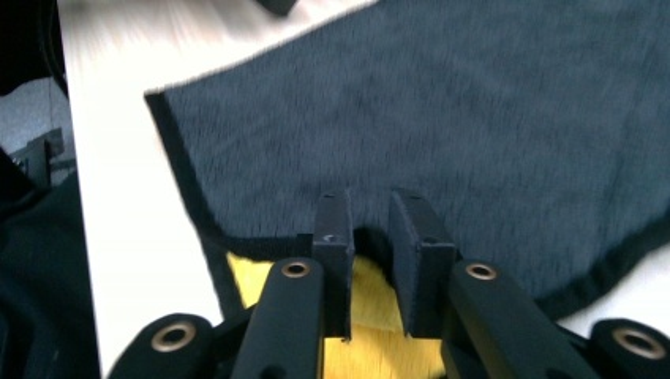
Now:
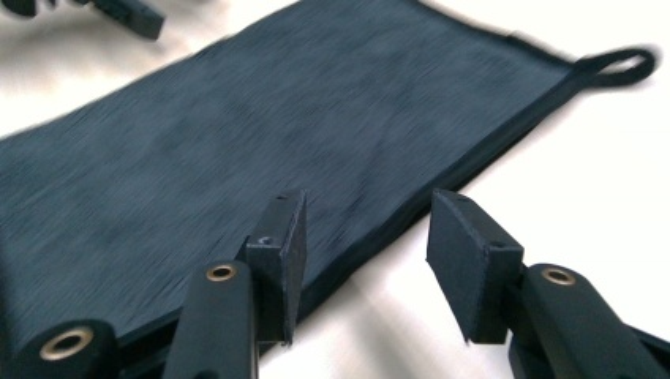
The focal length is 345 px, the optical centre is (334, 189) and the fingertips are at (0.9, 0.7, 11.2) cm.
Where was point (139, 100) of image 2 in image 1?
[318, 49]
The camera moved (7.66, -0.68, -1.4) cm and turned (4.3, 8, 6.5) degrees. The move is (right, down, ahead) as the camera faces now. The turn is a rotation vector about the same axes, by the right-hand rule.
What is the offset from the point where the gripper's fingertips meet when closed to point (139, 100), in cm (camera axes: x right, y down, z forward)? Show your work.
Same point in image 1: (318, 49)
Lens distortion: small
Corrected for the turn = (318, 49) rotated by (-4.3, -8, -6.5) degrees = (256, 81)
Disparity in x = 256 - 139 = 117 px
Pixels from centre = 256 - 334 = -78 px
Depth = (focal length * move right - pixels from centre * move ahead) / disparity = (345 * 7.66 - (-78) * (-1.4)) / 117 = (2642.7 - 109.2) / 117 = 2533.5 / 117 = 21.7 cm
Right of the camera = (x - centre x) * depth / focal length = (139 - 334) * 21.7 / 345 = -12.3 cm
Down from the camera = (y - centre y) * depth / focal length = (100 - 189) * 21.7 / 345 = -5.6 cm
From the fingertips = (right, down, depth) - fingertips = (-12.3, -5.6, 21.7) - (0.9, 0.7, 11.2) = (-13.2, -6.3, 10.5) cm
Would closing now pinch that exact spot? no
